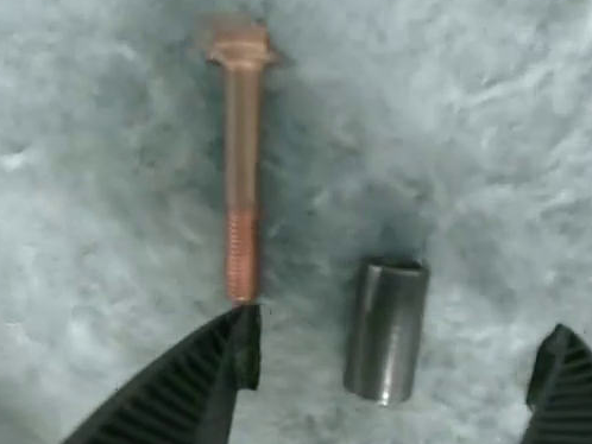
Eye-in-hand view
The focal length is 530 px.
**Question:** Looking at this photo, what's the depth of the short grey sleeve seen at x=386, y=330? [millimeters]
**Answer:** 127 millimeters, roughly.

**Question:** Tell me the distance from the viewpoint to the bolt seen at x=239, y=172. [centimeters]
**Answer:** It's 13.7 centimeters away.

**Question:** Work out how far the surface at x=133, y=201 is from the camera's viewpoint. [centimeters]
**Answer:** 15.3 centimeters.

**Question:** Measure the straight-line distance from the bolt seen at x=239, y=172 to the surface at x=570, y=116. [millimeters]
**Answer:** Just about 80 millimeters.

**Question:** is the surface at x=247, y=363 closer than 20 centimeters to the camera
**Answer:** yes

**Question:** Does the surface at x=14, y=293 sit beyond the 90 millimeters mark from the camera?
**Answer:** yes

